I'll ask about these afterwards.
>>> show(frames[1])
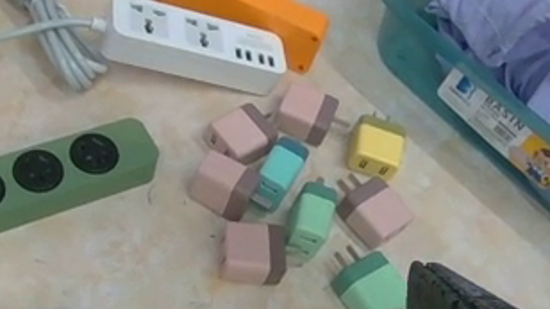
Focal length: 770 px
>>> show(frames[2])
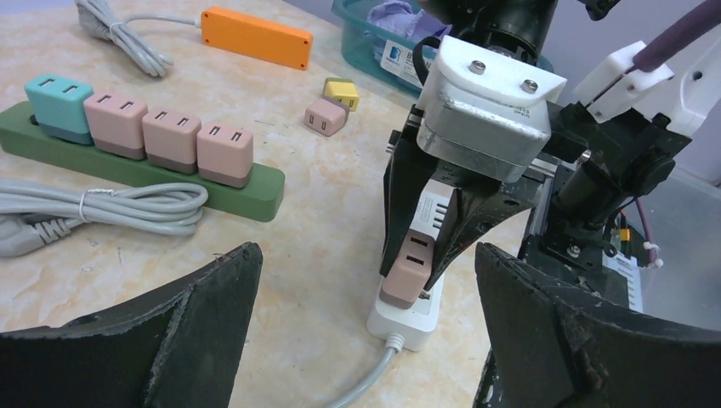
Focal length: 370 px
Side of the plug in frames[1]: right.
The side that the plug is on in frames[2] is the left.
